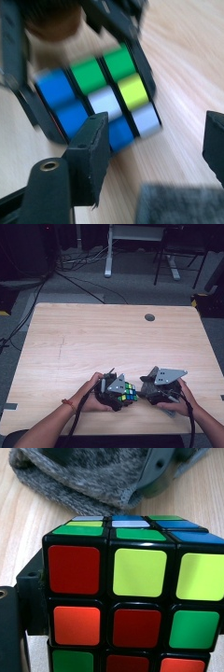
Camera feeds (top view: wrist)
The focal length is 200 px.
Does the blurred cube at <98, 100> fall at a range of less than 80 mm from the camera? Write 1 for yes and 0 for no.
0
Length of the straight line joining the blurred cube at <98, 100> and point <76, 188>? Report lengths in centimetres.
6.0 cm
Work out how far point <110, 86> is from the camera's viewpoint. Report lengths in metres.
0.122 m
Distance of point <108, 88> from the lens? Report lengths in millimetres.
122 mm
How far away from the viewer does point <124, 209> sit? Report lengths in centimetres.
14.7 cm
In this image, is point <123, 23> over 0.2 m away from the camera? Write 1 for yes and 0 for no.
0
